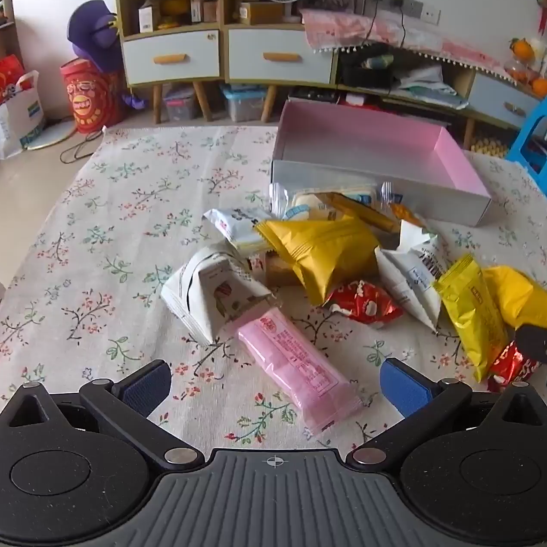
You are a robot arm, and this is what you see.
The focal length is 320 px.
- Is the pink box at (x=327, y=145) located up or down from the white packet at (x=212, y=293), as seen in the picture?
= up
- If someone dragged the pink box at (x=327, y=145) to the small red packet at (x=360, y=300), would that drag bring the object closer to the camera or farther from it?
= closer
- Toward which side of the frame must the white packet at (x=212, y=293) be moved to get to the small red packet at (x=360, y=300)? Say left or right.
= right
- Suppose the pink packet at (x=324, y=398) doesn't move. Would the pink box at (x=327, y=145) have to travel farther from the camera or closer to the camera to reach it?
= closer
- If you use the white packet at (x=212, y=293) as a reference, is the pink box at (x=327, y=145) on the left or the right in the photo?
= right
